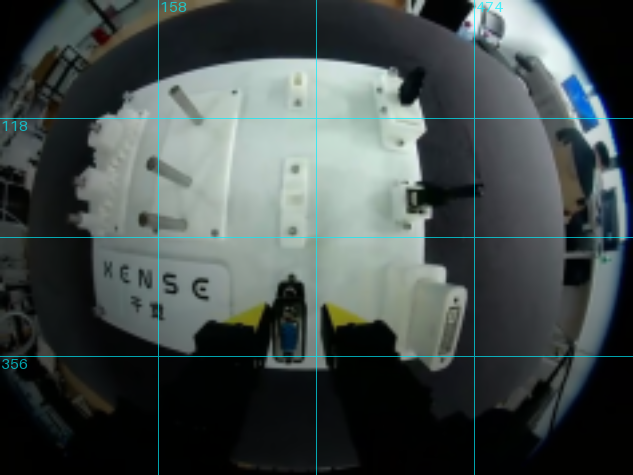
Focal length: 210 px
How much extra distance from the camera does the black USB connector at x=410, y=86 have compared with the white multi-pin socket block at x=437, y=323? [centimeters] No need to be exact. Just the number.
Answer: 2
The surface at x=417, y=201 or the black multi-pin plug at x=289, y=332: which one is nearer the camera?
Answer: black multi-pin plug at x=289, y=332
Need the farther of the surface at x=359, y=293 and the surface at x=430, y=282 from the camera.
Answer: surface at x=359, y=293
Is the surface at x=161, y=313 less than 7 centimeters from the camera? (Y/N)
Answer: N
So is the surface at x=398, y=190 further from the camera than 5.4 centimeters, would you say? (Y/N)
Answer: Y
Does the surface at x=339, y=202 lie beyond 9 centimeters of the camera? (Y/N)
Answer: Y
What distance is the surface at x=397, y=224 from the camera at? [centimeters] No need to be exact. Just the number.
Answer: 14
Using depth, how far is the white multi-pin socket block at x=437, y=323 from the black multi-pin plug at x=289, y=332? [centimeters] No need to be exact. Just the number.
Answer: 7
